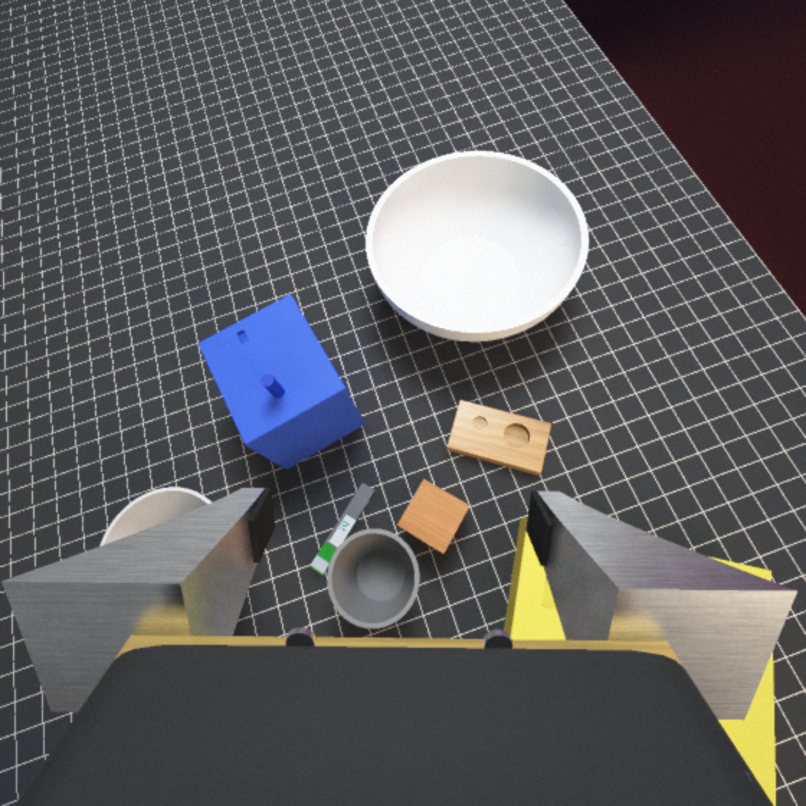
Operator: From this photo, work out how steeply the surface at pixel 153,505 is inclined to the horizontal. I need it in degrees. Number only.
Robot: 79
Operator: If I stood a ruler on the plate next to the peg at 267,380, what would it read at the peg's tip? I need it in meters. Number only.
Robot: 0.02
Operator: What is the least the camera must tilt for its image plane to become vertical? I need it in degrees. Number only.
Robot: 70
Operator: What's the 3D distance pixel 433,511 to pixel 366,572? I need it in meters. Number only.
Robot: 0.06
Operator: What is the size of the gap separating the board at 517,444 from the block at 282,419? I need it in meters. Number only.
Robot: 0.06
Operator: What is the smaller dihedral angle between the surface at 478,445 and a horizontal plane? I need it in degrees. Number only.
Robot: 1
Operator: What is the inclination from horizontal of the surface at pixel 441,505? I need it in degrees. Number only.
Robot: 0
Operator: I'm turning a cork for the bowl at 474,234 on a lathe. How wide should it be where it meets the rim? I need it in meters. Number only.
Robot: 0.15
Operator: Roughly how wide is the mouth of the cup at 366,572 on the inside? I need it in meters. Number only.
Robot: 0.05
